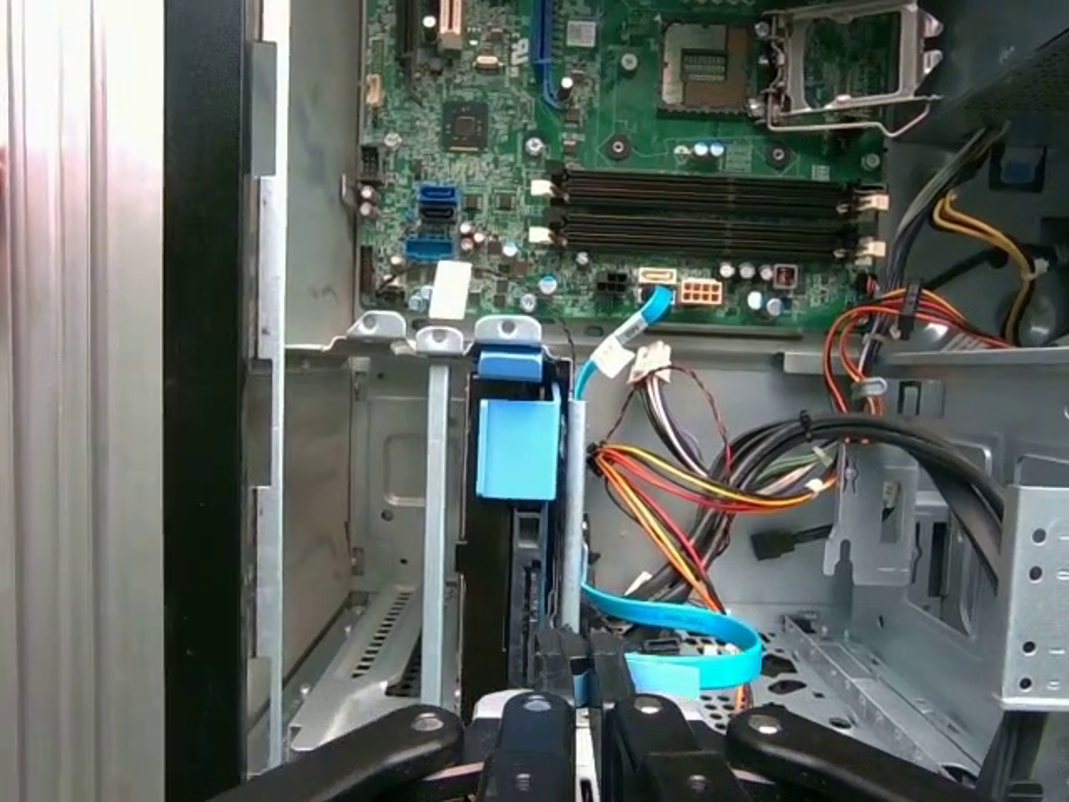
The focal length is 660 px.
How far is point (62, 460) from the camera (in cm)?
33.1
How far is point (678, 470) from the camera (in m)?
0.256
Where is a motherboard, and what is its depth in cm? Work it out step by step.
Position in the image: (577, 149)
Endpoints: (361, 148), (881, 169)
Size in the image = sqrt((881 - 361)**2 + (169 - 148)**2) = 520 px
Physical size ~ 23.9 cm
Depth = focal length * physical size / size in the image = 660 * 23.9 / 520 = 30.3 cm
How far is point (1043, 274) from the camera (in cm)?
31.8
